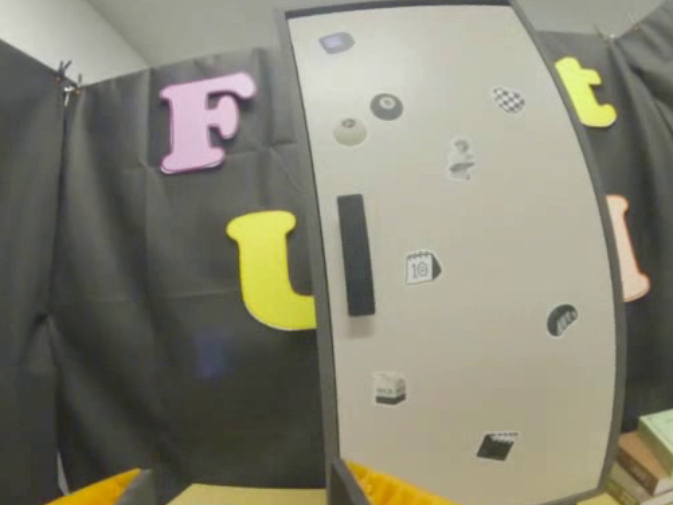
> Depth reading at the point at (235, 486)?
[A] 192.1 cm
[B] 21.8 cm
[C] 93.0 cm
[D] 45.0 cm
C
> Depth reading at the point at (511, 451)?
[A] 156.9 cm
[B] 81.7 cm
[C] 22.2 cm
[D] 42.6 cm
D
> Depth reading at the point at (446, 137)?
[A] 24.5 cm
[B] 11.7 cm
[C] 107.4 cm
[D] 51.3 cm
D
